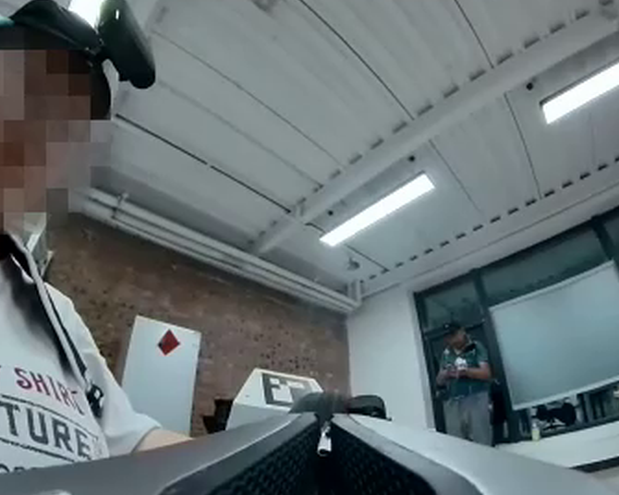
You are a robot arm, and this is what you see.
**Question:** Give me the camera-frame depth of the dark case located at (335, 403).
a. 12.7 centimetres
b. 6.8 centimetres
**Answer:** a

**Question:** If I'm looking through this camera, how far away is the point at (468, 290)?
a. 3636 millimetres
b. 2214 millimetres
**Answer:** a

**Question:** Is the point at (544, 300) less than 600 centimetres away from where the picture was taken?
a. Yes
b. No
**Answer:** a

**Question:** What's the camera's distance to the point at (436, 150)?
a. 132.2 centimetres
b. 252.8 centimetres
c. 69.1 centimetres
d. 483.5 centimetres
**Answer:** b

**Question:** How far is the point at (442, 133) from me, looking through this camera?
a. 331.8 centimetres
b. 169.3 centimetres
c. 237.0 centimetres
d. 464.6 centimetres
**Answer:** c

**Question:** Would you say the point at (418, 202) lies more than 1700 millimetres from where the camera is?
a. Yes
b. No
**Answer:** a

